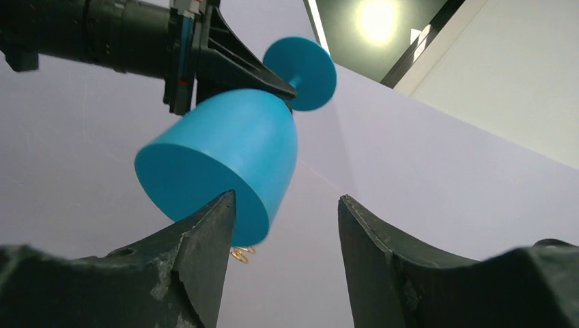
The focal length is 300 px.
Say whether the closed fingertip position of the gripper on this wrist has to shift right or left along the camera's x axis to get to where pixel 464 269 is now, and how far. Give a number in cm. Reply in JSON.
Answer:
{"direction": "right", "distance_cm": 2.9}

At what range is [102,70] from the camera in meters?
0.565

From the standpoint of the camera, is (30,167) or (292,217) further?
(292,217)

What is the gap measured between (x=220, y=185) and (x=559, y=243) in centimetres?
58.5

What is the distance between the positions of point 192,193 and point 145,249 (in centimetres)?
7.9

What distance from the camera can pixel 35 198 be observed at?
23.49 inches

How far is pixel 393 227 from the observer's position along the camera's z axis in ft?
0.311

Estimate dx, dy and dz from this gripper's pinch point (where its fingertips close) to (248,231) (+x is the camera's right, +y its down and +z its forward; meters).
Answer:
(-0.020, 0.019, 0.010)

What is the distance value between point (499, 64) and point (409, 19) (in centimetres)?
138.3

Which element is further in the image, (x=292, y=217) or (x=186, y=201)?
(x=292, y=217)

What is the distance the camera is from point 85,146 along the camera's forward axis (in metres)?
0.615

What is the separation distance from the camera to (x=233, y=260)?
83.7 centimetres

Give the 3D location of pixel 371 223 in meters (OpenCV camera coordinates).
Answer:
(0.027, 0.020, 0.099)

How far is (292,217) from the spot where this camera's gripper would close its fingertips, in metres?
0.687

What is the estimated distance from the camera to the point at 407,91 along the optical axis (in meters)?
0.989

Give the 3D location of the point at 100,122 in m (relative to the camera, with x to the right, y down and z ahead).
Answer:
(-0.398, -0.088, 0.611)

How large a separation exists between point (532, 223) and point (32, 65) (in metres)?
0.853

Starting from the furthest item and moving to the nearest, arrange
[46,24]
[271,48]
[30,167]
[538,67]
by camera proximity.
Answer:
[538,67] → [30,167] → [271,48] → [46,24]

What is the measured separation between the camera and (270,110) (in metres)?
0.193

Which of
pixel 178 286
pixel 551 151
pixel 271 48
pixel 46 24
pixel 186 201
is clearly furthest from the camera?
pixel 551 151

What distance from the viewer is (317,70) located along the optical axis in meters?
0.261

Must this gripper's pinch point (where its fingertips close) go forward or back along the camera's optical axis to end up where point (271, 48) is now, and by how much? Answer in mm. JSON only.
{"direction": "forward", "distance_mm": 113}

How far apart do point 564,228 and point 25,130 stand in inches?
41.98

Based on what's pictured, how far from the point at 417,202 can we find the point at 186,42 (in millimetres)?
677

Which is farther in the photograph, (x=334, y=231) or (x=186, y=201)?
(x=334, y=231)

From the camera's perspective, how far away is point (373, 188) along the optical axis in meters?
0.781

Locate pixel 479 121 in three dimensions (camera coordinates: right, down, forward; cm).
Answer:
(55.8, -12.9, 86.7)
